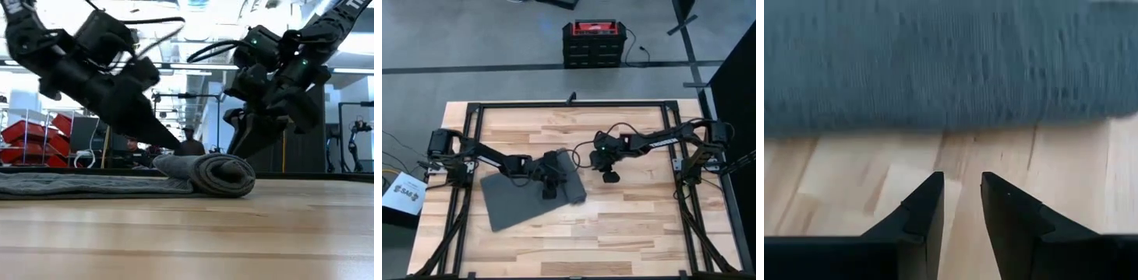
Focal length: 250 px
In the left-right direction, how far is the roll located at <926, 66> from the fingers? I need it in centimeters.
left: 1.8
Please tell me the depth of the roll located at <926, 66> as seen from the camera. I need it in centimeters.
12.1
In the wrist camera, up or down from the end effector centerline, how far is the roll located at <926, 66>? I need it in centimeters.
up: 4.7
